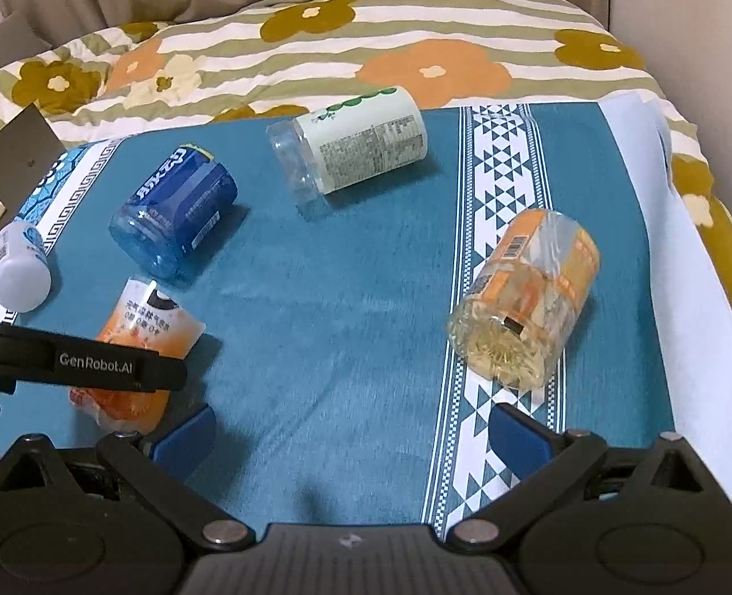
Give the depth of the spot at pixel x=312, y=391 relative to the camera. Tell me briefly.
I'd say 23.9 cm.
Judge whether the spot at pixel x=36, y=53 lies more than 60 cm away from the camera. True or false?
True
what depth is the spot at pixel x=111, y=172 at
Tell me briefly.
40.3 cm from the camera.
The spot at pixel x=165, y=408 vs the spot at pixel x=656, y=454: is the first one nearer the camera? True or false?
False
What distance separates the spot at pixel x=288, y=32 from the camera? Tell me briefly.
Looks like 90.8 cm.
